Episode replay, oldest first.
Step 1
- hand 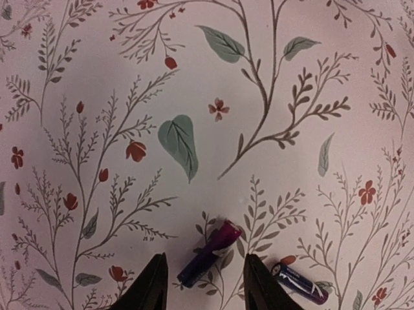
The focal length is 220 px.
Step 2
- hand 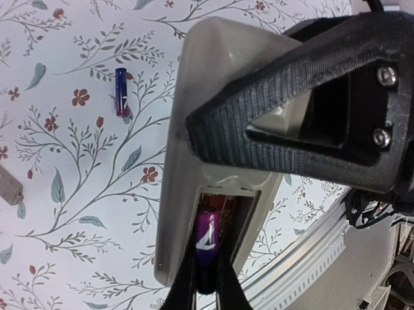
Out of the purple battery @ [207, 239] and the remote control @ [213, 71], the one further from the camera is the purple battery.
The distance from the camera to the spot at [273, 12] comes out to 9.9 inches.
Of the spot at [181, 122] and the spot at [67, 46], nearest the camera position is the spot at [181, 122].
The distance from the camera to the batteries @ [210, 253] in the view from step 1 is 4.1 inches.
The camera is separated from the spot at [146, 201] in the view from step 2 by 7.9 inches.
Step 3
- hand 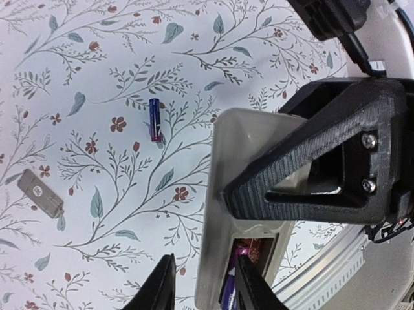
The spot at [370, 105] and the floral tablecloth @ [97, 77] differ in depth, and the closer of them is the spot at [370, 105].
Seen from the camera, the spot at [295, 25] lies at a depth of 11.1 inches.
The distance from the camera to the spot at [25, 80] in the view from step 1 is 4.8 inches.
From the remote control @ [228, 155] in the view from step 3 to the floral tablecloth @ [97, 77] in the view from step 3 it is 7.2 inches.
